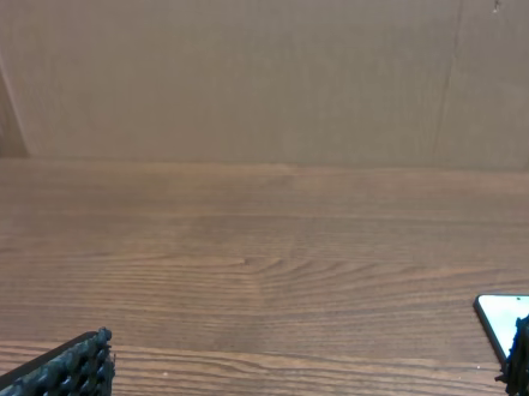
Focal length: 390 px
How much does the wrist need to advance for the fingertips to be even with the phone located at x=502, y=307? 19.6 cm
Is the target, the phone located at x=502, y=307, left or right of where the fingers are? Right
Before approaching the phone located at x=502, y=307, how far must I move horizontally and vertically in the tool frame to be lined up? Right: 17.6 cm, then down: 14.6 cm
